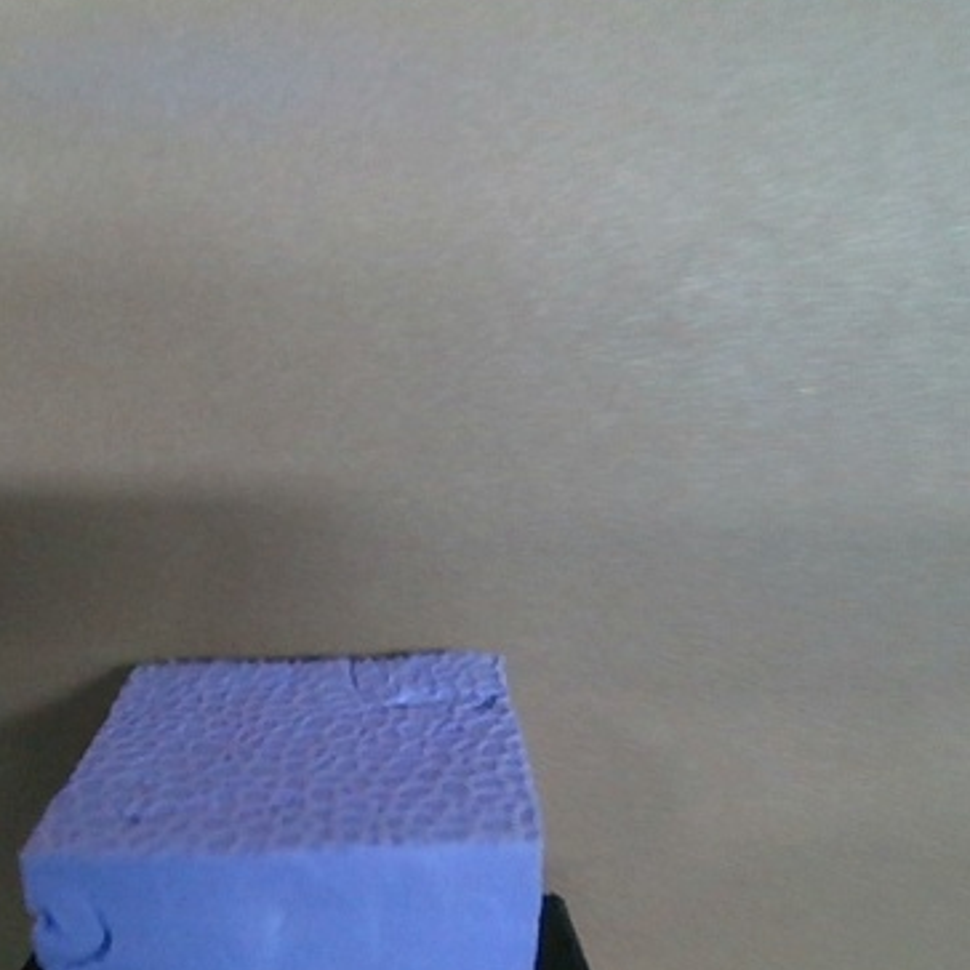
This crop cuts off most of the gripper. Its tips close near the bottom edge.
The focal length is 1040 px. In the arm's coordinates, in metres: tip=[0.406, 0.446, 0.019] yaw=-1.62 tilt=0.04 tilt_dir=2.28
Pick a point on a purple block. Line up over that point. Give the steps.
Purple block: pixel (286, 864)
Where the gripper would land: (317, 936)
Gap right in the image: about 0.000 m
Gap up in the image: about 0.031 m
Image right, in the arm's axes = (cos(yaw), sin(yaw)) = (cos(-1.62), sin(-1.62)) = (-0.049, -0.999)
Image up, in the arm's axes = (-sin(yaw), cos(yaw)) = (0.999, -0.049)
Move = gap right * image right + gap up * image up = 0.000 * (-0.049, -0.999) + 0.031 * (0.999, -0.049) = (0.031, -0.002) m
Target = tip + move = (0.406, 0.446) + (0.031, -0.002) = (0.437, 0.444) m
Length of the move = sqrt(0.031^2 + (-0.002)^2) = 0.031 m
Already lined up (within 0.02 m)? 0.031 >= 0.02, so no
